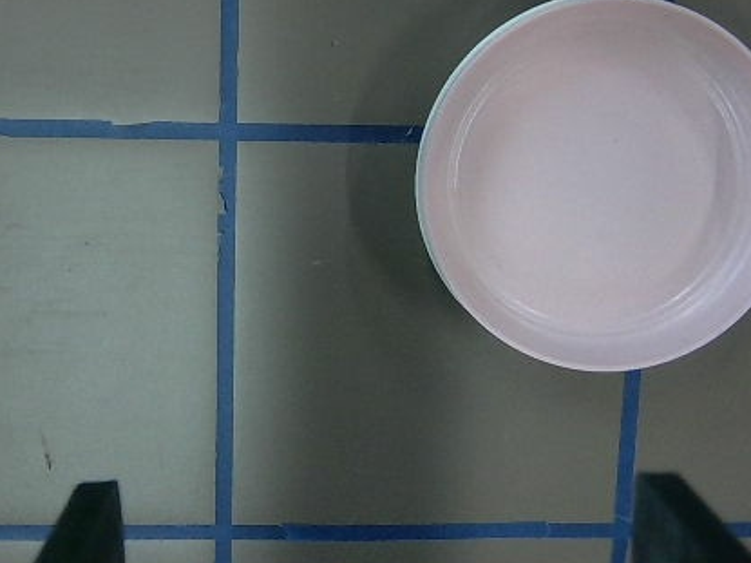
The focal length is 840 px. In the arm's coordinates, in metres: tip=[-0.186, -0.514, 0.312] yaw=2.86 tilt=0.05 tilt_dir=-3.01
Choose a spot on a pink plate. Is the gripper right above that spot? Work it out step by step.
Pink plate: pixel (610, 178)
Where the gripper would land: (309, 243)
Offset right in the picture ≈ 0.171 m
Offset up in the picture ≈ 0.033 m
Picture right, in the arm's axes = (cos(yaw), sin(yaw)) = (cos(2.86), sin(2.86)) = (-0.961, 0.278)
Picture up, in the arm's axes = (-sin(yaw), cos(yaw)) = (-0.278, -0.961)
Move = offset right × picture right + offset up × picture up = 0.171 × (-0.961, 0.278) + 0.033 × (-0.278, -0.961) = (-0.174, 0.016) m
New position = tip + move = (-0.186, -0.514) + (-0.174, 0.016) = (-0.360, -0.498) m
Length of the move = √((-0.174)² + 0.016²) = 0.175 m
Lined up (within 0.02 m)? 0.175 ≥ 0.02, so no
